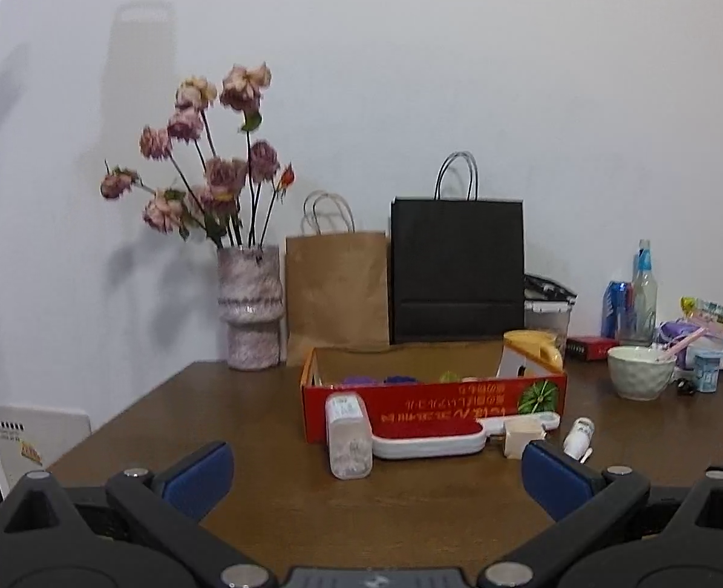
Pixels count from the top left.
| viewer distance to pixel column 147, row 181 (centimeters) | 94.5 |
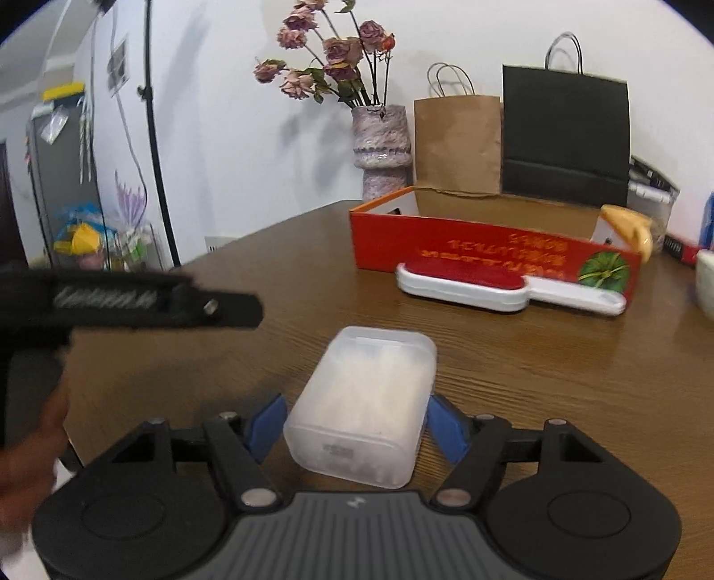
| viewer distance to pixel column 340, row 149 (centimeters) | 83.1 |
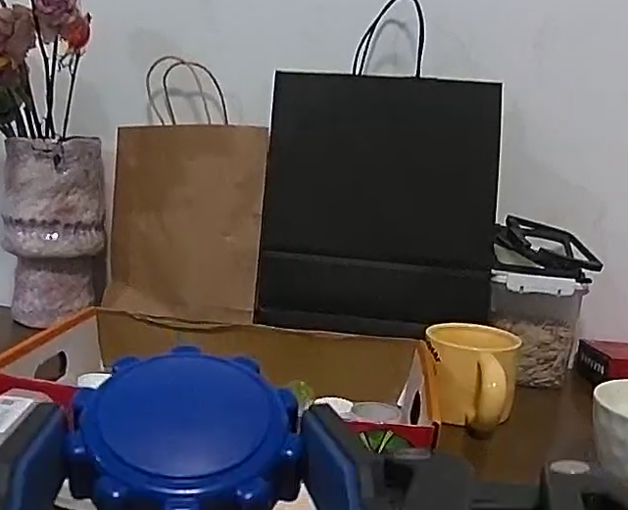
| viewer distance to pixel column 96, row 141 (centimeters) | 87.5 |
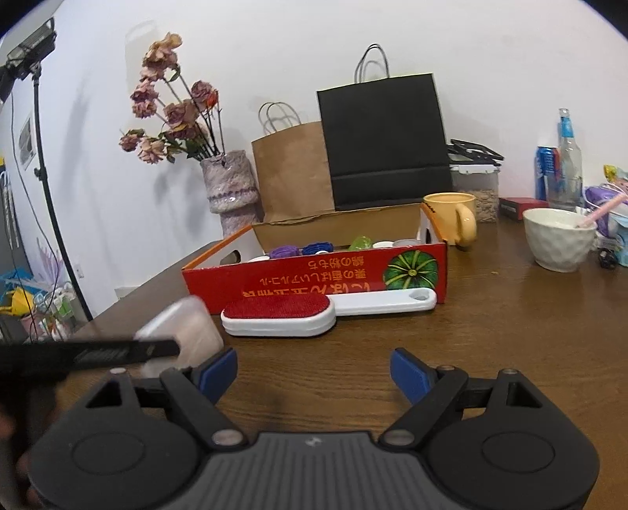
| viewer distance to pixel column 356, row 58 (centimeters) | 55.0 |
